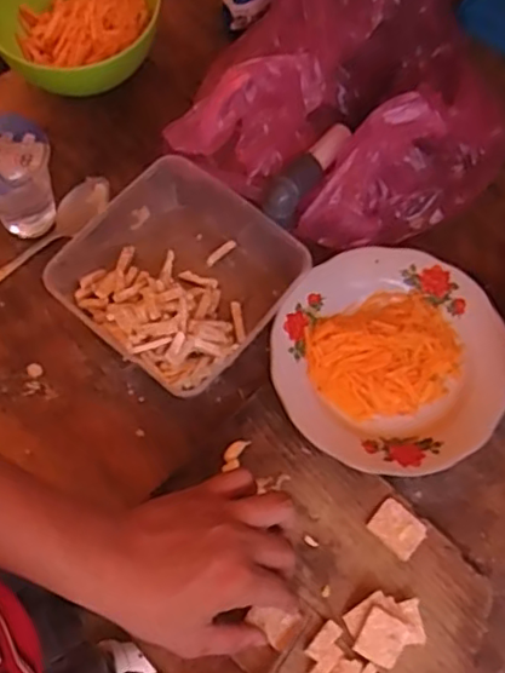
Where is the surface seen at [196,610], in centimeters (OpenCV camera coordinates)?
(-3.4, 16.5, 41.9)

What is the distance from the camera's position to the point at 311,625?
0.491 m

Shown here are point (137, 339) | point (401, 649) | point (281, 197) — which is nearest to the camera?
point (401, 649)

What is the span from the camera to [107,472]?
0.541 metres

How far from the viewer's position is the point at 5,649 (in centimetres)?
35.9

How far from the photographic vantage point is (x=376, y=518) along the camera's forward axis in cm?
51.4

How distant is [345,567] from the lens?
0.506m

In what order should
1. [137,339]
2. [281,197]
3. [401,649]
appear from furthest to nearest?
[281,197]
[137,339]
[401,649]

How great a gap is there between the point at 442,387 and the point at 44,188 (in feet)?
1.166

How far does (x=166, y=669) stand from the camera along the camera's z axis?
48.5 cm

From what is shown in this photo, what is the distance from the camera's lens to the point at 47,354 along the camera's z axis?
0.571 metres

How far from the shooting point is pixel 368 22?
58.5 centimetres

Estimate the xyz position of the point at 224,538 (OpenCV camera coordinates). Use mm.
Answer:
(-17, 124, 429)

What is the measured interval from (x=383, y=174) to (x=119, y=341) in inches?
9.90

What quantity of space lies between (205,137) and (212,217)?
0.318 ft

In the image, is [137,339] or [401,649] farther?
[137,339]

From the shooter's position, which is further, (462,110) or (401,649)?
(462,110)

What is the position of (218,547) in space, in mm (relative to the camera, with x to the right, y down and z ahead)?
(-21, 128, 425)

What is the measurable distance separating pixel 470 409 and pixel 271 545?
19.1 centimetres

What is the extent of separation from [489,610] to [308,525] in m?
0.141

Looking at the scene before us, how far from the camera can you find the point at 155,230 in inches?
24.32

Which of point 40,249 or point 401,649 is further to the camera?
point 40,249

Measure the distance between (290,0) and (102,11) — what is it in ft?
0.543
